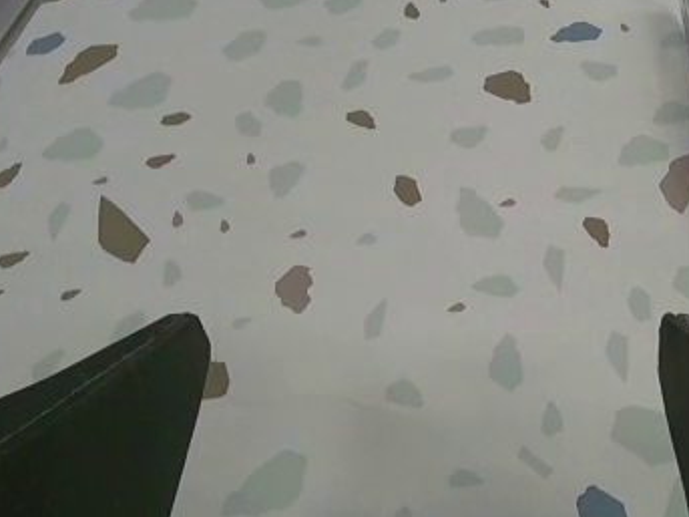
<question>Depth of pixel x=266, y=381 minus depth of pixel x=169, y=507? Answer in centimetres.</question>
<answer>9.9 cm.</answer>
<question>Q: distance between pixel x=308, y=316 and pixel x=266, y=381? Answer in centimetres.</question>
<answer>2.3 cm.</answer>
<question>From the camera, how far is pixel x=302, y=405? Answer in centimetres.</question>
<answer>23.4 cm.</answer>
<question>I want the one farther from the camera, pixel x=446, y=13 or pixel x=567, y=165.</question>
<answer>Pixel x=446, y=13.</answer>
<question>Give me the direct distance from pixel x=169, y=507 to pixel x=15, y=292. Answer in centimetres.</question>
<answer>16.0 cm.</answer>
